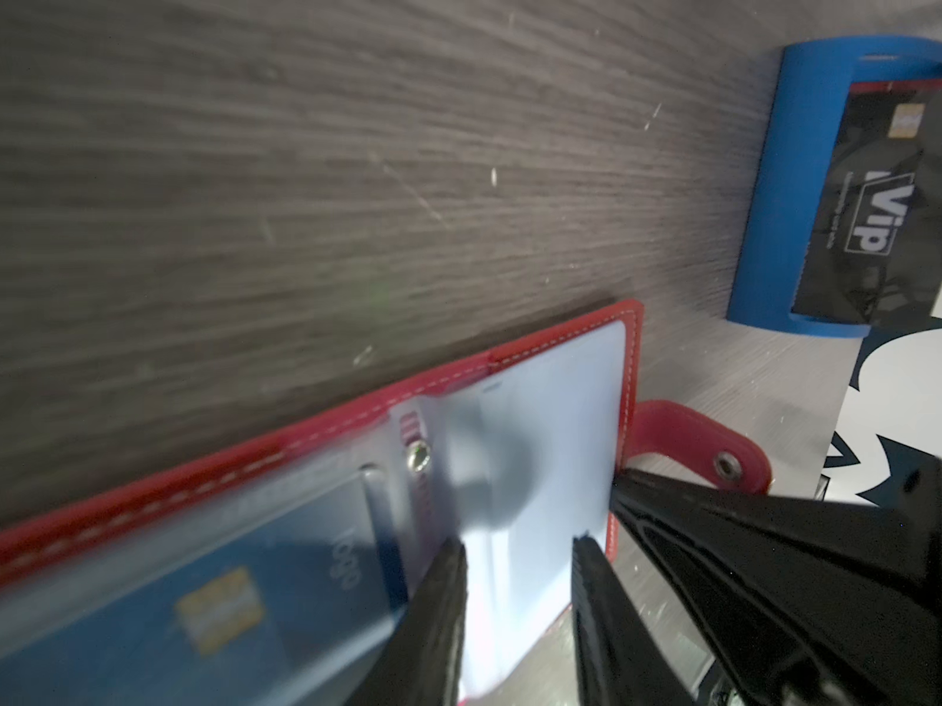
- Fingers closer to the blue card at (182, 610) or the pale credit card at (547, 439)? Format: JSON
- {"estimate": "pale credit card"}
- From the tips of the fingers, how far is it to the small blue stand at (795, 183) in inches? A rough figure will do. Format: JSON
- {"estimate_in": 7}
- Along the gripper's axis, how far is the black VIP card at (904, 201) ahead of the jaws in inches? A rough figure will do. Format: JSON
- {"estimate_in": 4}
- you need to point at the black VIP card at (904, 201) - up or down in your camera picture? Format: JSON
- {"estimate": "up"}
